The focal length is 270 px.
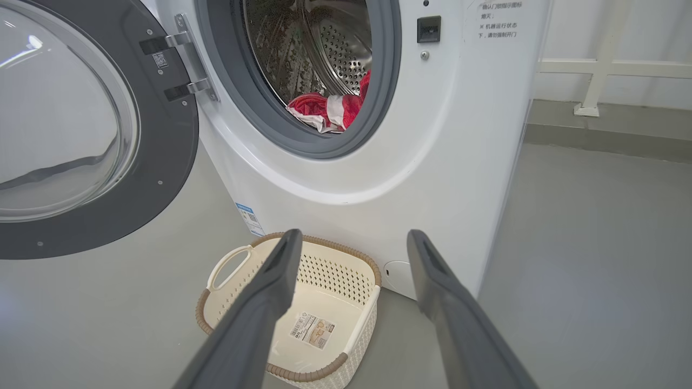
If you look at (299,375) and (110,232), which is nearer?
(299,375)

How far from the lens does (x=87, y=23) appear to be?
1.069ft

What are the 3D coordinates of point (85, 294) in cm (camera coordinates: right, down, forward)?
(-67.7, 26.2, 65.8)

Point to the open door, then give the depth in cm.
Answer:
(162, 162), 44.9 cm

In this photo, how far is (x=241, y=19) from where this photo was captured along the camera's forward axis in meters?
0.421

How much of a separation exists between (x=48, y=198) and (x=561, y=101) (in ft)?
4.256

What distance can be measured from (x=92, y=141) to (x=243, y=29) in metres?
0.288

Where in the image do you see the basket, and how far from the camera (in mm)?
(324,244), 491 mm

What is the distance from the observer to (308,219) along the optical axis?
512 millimetres

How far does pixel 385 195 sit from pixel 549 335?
355 millimetres

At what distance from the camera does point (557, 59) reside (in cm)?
79.3

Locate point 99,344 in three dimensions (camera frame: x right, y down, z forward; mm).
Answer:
(-519, 319, 531)

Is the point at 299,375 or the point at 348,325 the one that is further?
the point at 348,325

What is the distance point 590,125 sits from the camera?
2.451ft

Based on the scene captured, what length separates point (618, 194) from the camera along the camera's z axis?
62.3cm

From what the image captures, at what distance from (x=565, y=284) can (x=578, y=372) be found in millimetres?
158

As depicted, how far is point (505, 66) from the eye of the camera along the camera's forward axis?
0.212 m

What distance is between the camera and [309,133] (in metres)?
0.449

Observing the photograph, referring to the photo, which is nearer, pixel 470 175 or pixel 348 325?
pixel 470 175

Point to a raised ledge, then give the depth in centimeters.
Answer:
[611,129], 71.4 centimeters
